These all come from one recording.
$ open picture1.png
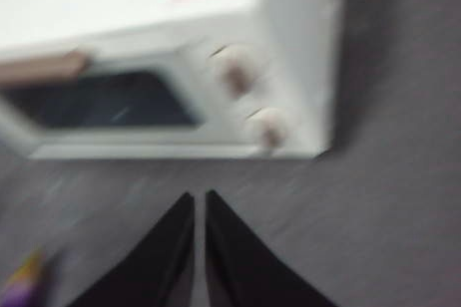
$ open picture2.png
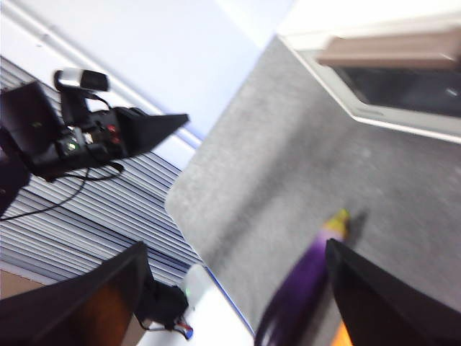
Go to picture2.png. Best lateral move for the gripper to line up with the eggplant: right.
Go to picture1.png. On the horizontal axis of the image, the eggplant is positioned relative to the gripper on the left.
